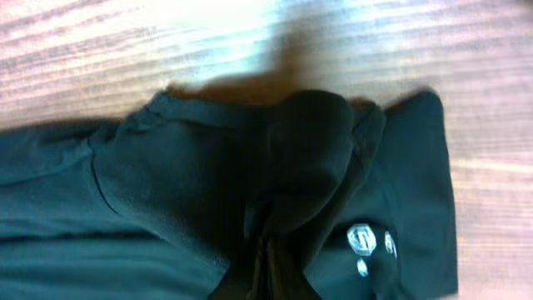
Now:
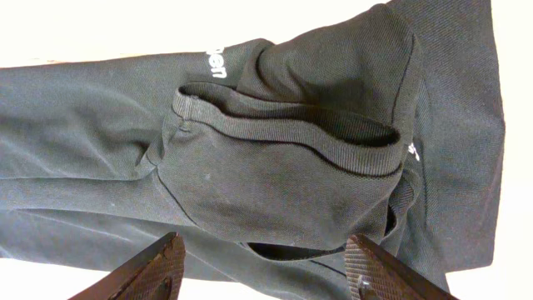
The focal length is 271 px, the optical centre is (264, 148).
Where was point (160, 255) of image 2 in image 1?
on the gripper
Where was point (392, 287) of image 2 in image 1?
on the gripper
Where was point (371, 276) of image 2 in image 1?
on the gripper
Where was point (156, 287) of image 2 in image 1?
on the gripper
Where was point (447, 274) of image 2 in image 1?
out of view
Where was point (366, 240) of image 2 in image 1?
on the gripper
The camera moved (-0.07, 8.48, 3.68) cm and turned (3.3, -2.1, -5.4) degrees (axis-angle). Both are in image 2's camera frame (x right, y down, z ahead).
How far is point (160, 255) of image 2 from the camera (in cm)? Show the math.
Same point in image 1: it moves with the camera, so can't triangulate
Estimated depth ~ 7.6 cm
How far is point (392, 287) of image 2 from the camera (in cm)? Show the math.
Same point in image 1: it moves with the camera, so can't triangulate
Estimated depth ~ 6.3 cm
